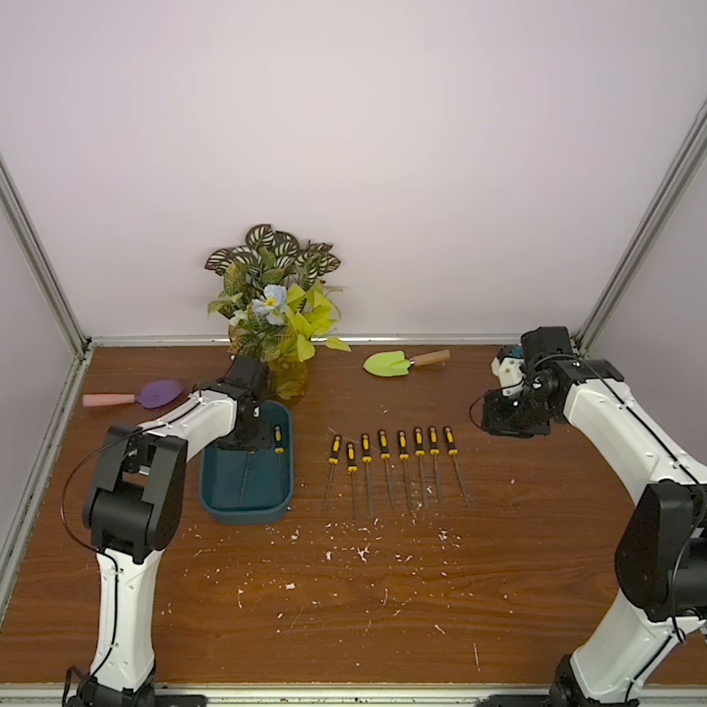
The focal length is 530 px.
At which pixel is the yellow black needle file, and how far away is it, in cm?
(338, 440), 105.1 cm
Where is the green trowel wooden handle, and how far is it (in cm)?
(393, 363), 119.0 cm
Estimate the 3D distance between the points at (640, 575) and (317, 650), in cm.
49.0
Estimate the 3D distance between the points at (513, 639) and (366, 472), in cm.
36.1
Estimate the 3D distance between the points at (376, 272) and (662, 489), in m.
0.724
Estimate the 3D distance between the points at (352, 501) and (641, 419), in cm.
51.6
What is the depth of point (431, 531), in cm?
94.1
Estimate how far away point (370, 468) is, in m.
1.020
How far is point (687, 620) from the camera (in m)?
0.523
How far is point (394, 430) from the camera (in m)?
1.067
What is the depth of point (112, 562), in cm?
59.3
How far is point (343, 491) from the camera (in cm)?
99.2
